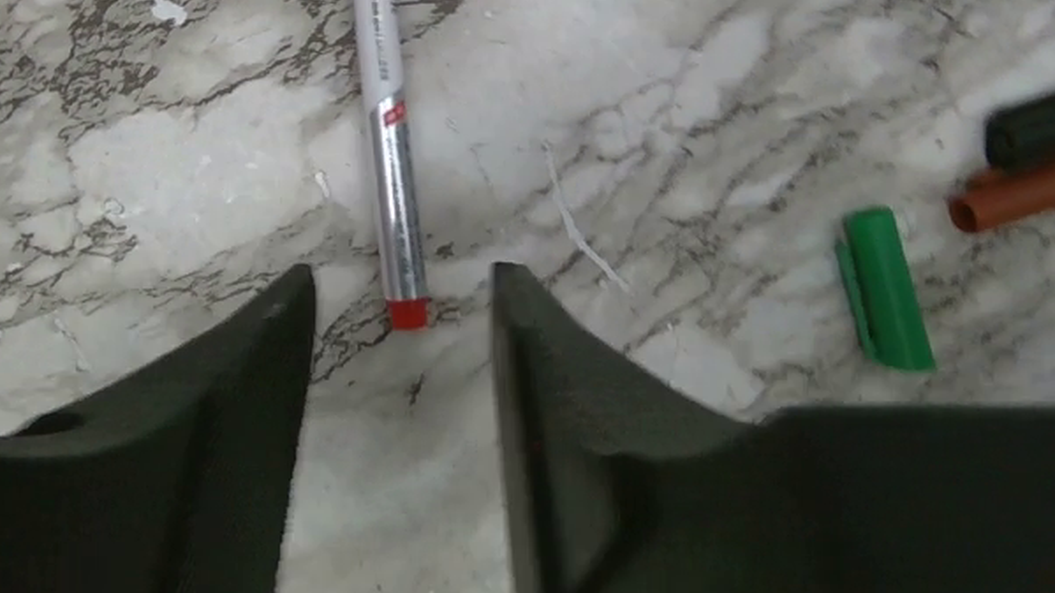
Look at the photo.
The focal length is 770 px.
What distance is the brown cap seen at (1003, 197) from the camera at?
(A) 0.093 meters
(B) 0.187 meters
(B) 0.187 meters
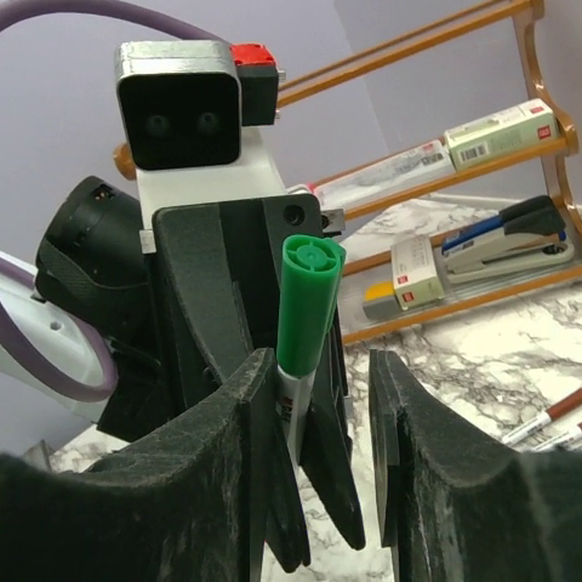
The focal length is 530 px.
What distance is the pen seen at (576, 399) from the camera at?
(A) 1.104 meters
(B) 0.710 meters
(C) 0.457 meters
(C) 0.457 meters
